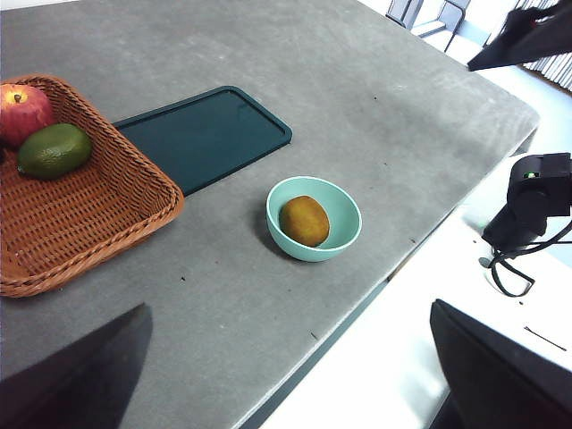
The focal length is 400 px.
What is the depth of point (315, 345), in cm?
44.2
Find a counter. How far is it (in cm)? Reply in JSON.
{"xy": [384, 117], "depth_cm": 77.7}
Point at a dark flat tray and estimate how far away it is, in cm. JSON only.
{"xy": [203, 135], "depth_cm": 61.7}
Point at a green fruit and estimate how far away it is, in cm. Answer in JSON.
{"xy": [54, 149], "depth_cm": 45.9}
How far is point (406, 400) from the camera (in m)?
0.422
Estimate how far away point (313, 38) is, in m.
0.920
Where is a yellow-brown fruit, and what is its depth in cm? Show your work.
Pixel: (304, 221)
Edge pixels: (287, 201), (322, 242)
Size in pixels = sqrt((322 - 287)**2 + (242 - 201)**2) = 54 px
Actual size ~ 6.8 cm
Depth = focal length * actual size / size in pixels = 400 * 6.8 / 54 = 50.4 cm
